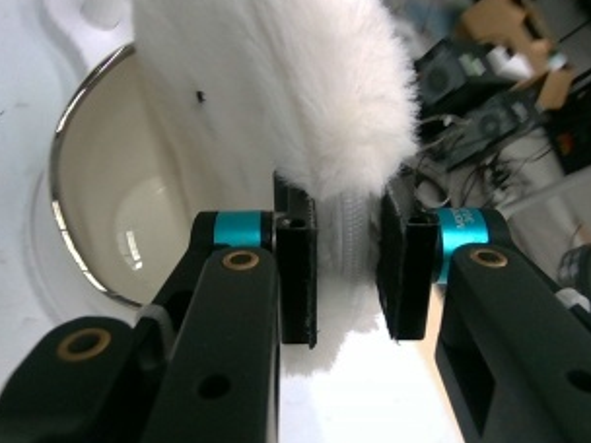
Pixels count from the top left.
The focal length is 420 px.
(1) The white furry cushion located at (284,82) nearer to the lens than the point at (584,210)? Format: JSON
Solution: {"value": true}
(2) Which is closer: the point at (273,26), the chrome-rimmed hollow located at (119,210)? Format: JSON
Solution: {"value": "point at (273,26)"}
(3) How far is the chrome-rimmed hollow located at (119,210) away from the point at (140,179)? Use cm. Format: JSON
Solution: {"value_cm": 1.9}
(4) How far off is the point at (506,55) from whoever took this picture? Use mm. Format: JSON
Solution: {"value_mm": 1456}
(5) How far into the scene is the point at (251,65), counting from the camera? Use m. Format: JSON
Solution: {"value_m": 0.103}
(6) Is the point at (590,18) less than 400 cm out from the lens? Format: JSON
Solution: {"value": true}
